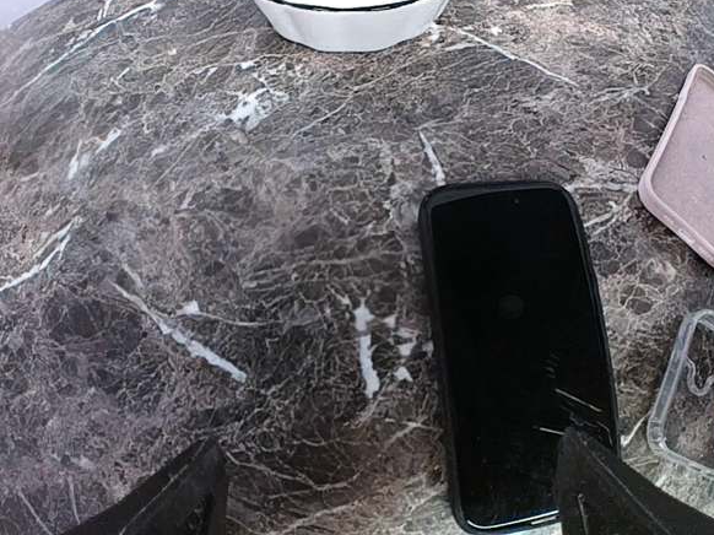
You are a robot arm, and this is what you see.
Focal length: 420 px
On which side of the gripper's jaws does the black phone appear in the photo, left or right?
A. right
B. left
A

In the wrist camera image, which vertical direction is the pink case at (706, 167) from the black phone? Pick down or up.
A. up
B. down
A

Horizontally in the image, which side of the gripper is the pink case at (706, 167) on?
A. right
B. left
A

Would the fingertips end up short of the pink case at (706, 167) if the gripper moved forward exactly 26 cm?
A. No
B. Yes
A

